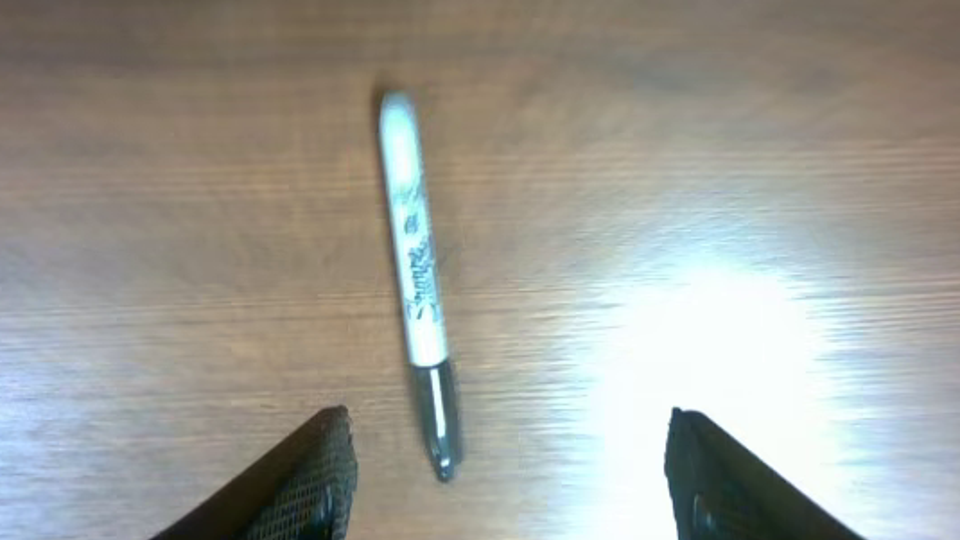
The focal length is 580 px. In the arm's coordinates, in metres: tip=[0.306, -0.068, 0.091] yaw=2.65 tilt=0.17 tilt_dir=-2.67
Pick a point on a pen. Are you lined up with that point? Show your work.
Pen: at (413, 243)
Where the gripper would land: (484, 240)
Offset right in the image ≈ -0.023 m
Offset up in the image ≈ 0.001 m
Image right, in the arm's axes = (cos(yaw), sin(yaw)) = (cos(2.65), sin(2.65)) = (-0.882, 0.472)
Image up, in the arm's axes = (-sin(yaw), cos(yaw)) = (-0.472, -0.882)
Move = offset right × image right + offset up × image up = -0.023 × (-0.882, 0.472) + 0.001 × (-0.472, -0.882) = (0.020, -0.012) m
Target = tip + move = (0.306, -0.068) + (0.020, -0.012) = (0.326, -0.080) m
Length of the move = √(0.020² + (-0.012)²) = 0.023 m
Lined up (within 0.02 m)? 0.023 ≥ 0.02, so no
